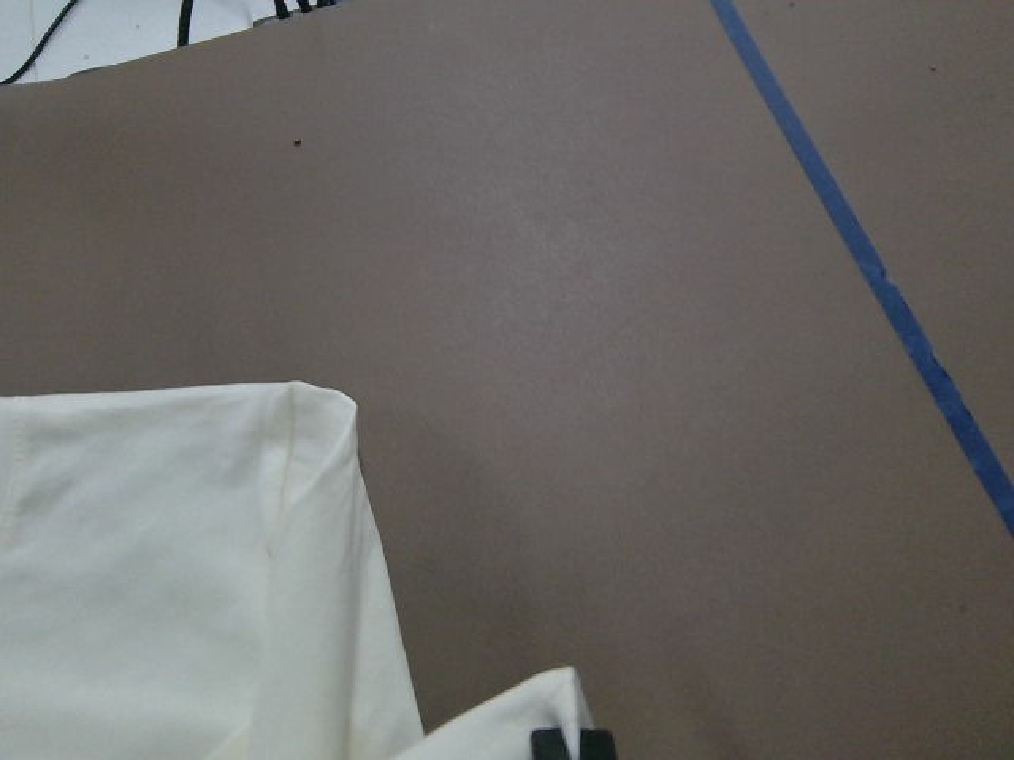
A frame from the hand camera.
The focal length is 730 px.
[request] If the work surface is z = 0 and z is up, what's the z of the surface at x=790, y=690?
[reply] ~0.000 m
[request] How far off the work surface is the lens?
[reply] ~0.260 m
